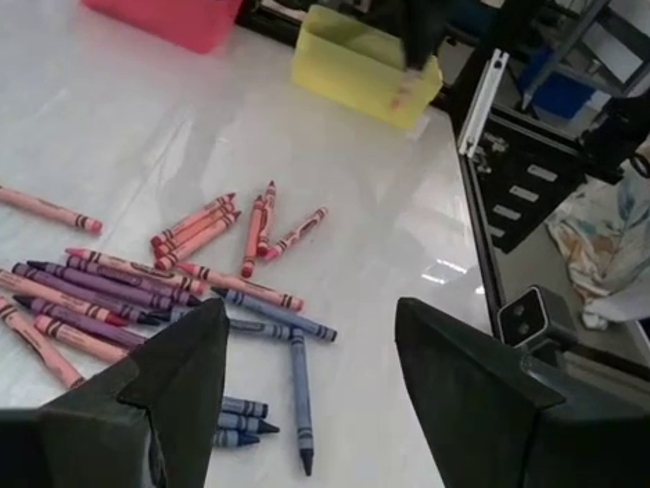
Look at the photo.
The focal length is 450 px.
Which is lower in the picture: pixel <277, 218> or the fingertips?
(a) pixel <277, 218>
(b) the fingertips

b

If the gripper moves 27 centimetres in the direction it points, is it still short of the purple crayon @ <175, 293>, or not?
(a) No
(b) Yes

a

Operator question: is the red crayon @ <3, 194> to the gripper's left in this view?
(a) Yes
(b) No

a

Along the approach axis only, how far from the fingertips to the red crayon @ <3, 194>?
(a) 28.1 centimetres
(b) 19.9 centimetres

b

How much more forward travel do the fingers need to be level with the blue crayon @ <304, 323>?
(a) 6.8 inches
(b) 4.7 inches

a

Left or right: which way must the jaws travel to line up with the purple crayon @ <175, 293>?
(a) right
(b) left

b

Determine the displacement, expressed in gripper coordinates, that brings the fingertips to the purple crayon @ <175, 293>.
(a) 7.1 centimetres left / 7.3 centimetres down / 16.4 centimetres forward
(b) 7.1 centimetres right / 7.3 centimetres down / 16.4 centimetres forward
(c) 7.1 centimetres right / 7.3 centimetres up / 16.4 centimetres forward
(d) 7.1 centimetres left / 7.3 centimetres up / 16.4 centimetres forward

a

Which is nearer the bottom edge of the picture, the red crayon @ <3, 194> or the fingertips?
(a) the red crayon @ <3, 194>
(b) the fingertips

b

